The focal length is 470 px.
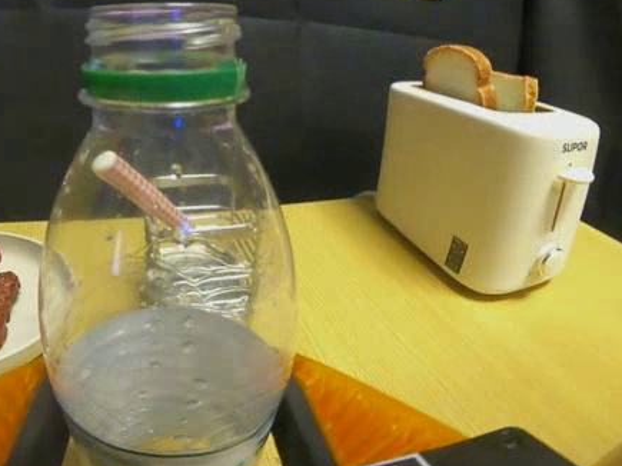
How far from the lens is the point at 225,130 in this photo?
0.087m

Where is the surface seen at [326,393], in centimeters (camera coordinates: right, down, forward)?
(0.7, 5.2, 12.6)

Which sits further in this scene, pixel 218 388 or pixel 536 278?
pixel 536 278

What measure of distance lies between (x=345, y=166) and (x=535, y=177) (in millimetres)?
362

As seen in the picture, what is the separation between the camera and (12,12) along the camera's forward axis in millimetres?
351

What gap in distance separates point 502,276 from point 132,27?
0.356 metres

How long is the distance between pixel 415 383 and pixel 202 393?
21.5 centimetres

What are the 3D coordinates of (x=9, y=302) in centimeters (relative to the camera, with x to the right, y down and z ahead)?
(-21.4, 6.7, 28.9)

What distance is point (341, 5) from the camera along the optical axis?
1.798 ft

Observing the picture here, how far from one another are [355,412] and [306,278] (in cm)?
28.5

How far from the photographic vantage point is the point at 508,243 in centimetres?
34.6

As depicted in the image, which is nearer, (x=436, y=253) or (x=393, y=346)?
(x=393, y=346)

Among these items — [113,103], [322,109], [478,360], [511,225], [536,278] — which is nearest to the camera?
[113,103]

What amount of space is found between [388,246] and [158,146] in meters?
0.403

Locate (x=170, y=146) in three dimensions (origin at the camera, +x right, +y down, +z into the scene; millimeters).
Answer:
(-25, -18, 82)

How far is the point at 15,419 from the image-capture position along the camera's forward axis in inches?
3.66

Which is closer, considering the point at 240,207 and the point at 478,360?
the point at 240,207

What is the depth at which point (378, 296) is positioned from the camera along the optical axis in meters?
0.378

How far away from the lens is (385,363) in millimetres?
297

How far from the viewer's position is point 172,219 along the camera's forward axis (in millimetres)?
83

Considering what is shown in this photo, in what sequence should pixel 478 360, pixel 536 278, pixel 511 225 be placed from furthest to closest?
pixel 536 278
pixel 511 225
pixel 478 360

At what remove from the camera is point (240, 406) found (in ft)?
0.333

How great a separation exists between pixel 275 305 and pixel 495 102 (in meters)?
0.334
